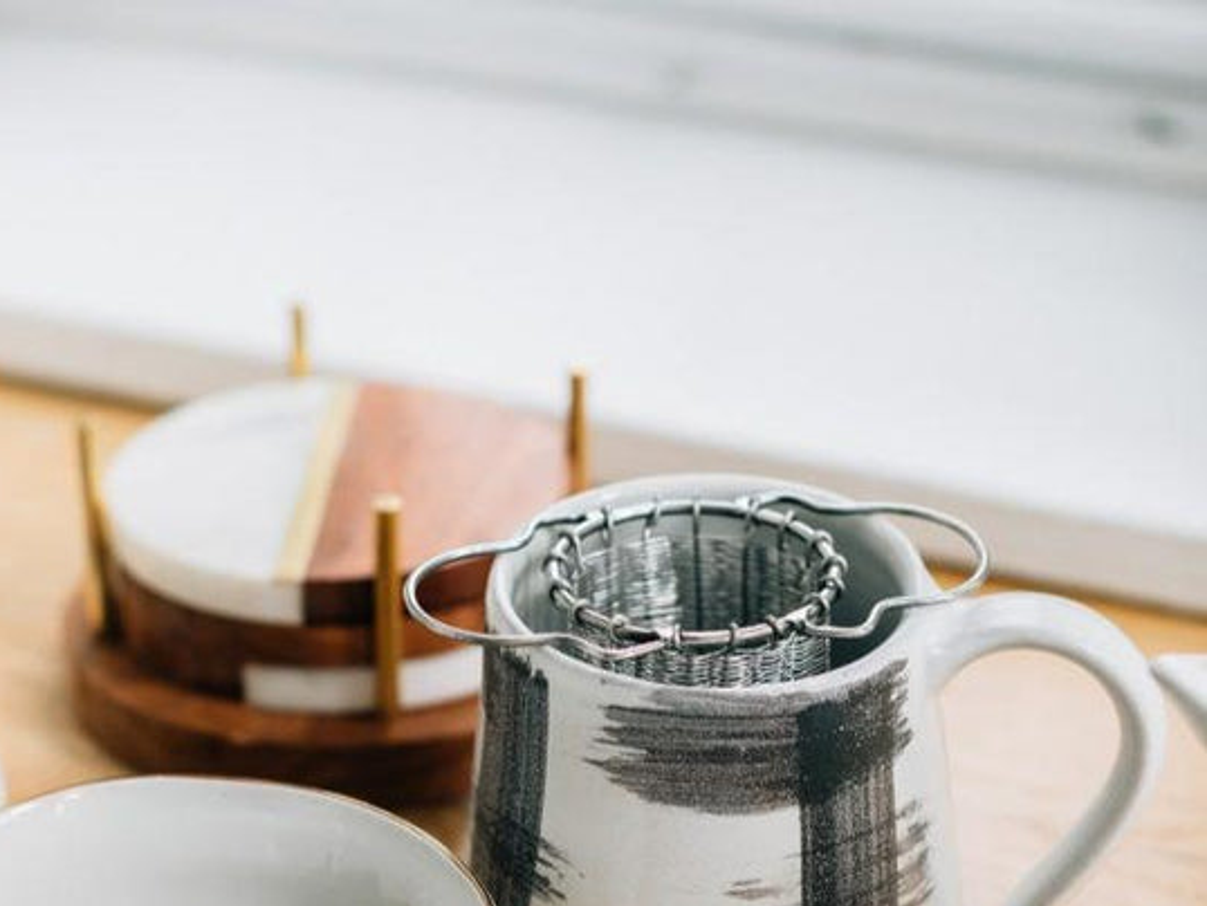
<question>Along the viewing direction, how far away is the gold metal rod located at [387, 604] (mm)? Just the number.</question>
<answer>687</answer>
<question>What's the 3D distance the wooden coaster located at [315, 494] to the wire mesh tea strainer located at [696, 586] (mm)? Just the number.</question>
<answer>118</answer>
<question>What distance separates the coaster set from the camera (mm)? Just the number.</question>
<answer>692</answer>
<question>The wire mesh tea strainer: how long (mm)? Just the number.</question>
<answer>109</answer>
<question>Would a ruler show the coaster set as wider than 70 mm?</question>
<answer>Yes</answer>
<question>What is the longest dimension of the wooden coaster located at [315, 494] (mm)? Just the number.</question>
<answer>100</answer>
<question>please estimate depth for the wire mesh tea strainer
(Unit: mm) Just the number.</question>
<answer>640</answer>
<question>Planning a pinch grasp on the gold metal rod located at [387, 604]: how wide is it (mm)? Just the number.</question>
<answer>6</answer>
